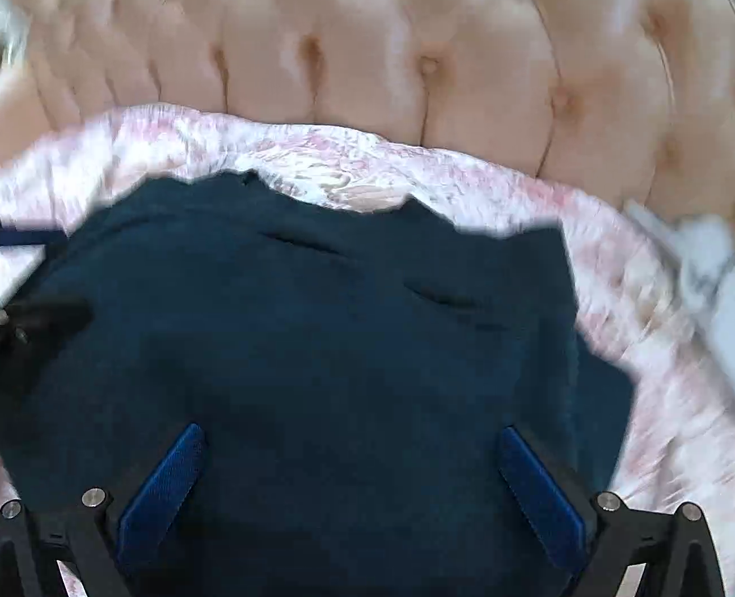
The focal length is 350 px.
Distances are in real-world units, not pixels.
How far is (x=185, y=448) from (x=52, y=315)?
4.14 inches

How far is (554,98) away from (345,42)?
21.4 centimetres

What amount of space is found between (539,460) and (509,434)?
2.0 centimetres

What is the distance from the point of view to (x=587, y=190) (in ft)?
1.035

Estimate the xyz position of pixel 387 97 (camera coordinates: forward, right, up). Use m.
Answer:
(0.323, 0.023, 0.211)

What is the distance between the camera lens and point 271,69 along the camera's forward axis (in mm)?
328

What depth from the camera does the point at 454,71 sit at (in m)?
0.282

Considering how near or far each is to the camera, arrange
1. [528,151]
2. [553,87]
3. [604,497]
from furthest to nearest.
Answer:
1. [528,151]
2. [553,87]
3. [604,497]

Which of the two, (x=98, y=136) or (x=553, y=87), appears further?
(x=98, y=136)

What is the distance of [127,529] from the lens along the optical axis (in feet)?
0.175

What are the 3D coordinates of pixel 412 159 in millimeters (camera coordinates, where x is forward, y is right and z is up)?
(294, 41, 125)

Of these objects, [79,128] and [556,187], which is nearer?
[556,187]

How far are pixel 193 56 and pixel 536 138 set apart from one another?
420mm

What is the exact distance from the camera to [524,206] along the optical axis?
250mm

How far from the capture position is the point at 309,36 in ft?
0.948

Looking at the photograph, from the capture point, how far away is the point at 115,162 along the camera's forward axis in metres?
0.283

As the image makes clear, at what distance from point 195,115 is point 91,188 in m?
0.176

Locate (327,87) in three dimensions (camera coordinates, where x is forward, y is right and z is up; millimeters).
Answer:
(330, -40, 232)

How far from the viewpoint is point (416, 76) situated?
298 millimetres

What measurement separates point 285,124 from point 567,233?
330 mm

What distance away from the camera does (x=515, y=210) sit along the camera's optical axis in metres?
0.245

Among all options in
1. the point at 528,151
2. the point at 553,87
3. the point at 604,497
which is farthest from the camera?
the point at 528,151
